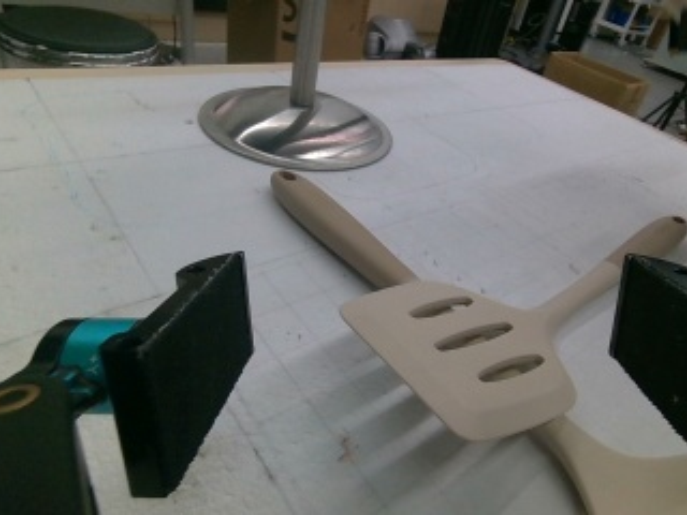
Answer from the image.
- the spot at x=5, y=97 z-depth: 0.334 m
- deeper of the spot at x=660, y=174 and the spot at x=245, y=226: the spot at x=660, y=174
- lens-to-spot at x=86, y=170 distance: 0.281 m
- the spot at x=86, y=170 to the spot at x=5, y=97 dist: 0.112 m
